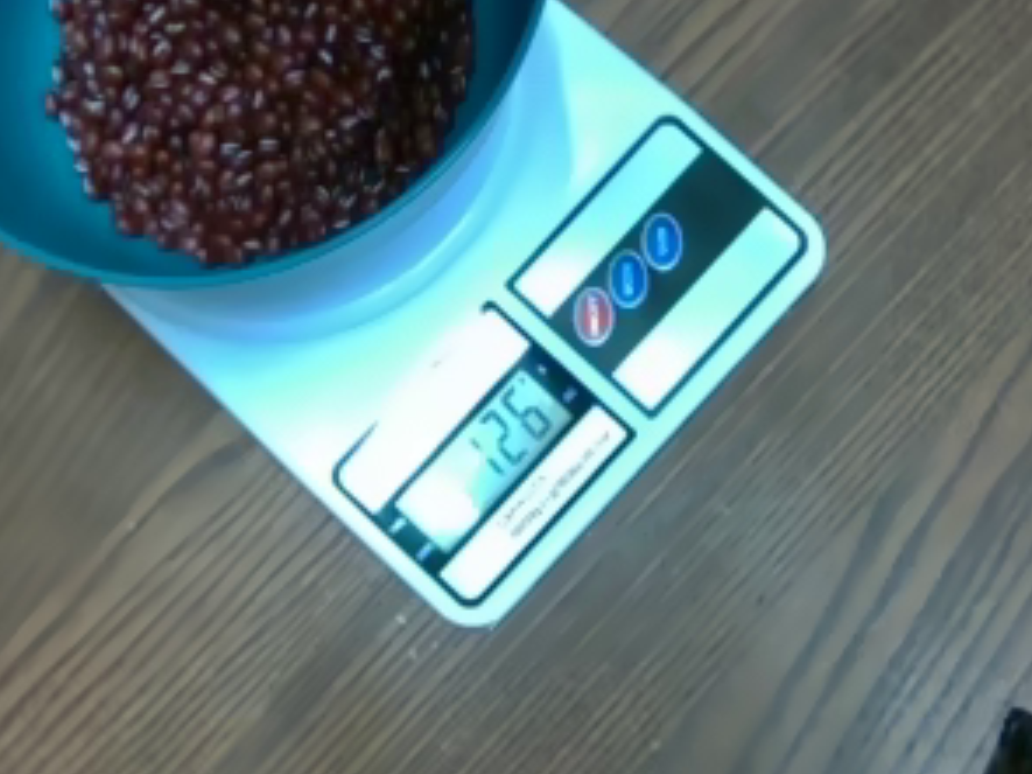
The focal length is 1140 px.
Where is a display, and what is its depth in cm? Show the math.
Location: (519, 425)
Opposite edges: (421, 527), (547, 392)
Size in the image = sqrt((547 - 421)^2 + (527 - 392)^2) = 185 px
Actual size ≈ 5.2 cm
Distance = focal length * actual size / size in the image = 1140 * 5.2 / 185 = 32.0 cm
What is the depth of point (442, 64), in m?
0.307
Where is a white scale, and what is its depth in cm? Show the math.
Location: (463, 365)
Opposite edges: (292, 467), (664, 87)
Size in the image = sqrt((664 - 292)^2 + (467 - 87)^2) = 532 px
Actual size ≈ 15.2 cm
Distance = focal length * actual size / size in the image = 1140 * 15.2 / 532 = 32.6 cm
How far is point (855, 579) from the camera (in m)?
0.318
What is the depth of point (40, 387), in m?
0.359
